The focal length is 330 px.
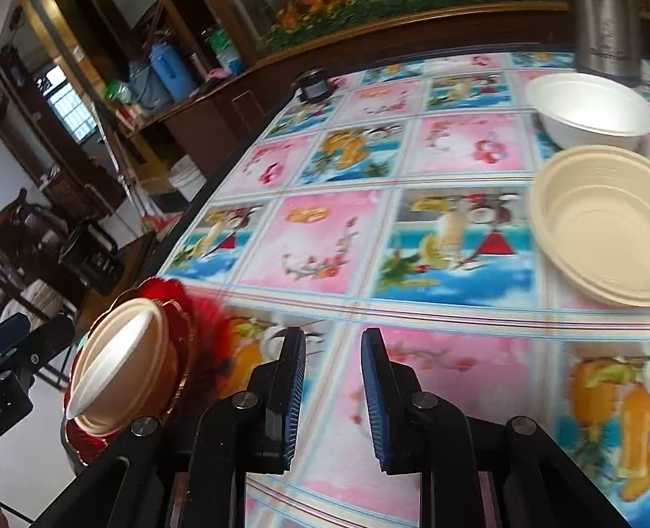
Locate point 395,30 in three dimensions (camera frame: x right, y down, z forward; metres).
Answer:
(0.259, -0.873, 0.998)

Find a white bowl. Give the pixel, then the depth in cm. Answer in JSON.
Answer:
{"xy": [588, 112], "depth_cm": 25.8}

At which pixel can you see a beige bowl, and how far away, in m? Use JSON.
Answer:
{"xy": [615, 225], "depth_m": 0.190}

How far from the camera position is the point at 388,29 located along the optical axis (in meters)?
1.004

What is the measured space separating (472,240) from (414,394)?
200mm

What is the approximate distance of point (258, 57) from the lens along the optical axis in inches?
51.11

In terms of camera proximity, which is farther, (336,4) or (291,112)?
(336,4)

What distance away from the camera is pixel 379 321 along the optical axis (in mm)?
237

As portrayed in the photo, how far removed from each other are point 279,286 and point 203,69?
1.558 m

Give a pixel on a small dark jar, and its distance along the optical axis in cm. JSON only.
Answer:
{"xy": [313, 88], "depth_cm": 55.3}

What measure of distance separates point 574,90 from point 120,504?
462mm

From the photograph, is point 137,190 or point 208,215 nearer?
point 208,215

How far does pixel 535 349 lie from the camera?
0.570 ft

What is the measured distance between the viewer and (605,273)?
0.176m

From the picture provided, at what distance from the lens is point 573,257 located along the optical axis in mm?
196

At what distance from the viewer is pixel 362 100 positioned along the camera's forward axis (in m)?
0.501

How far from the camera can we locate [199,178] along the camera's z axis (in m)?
1.852

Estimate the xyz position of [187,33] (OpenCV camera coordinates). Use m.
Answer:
(-0.667, -1.101, 1.209)

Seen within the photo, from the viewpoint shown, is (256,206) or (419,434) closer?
(419,434)

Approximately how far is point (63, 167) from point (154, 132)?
1924mm
